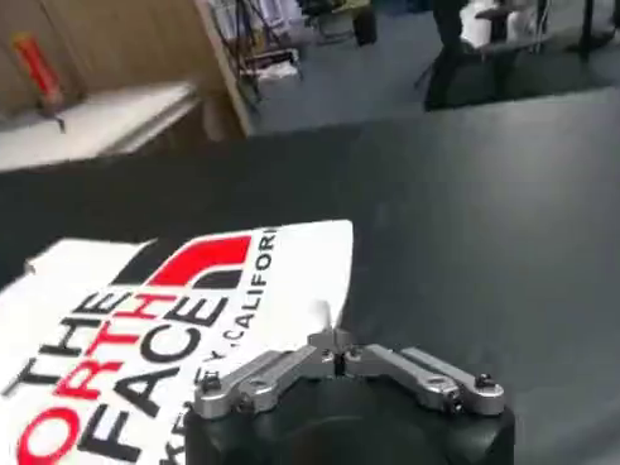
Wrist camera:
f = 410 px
<question>Which sits in front relative to the camera, the point at (241, 157) or the point at (423, 71)?</question>
<answer>the point at (241, 157)</answer>
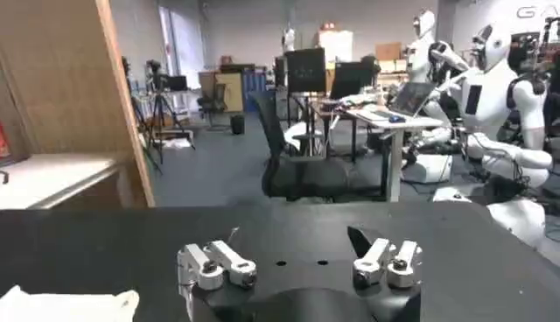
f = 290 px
<question>Which sits in front relative to the camera, the point at (262, 224) or the shirt located at (66, 306)?</question>
<answer>the shirt located at (66, 306)</answer>
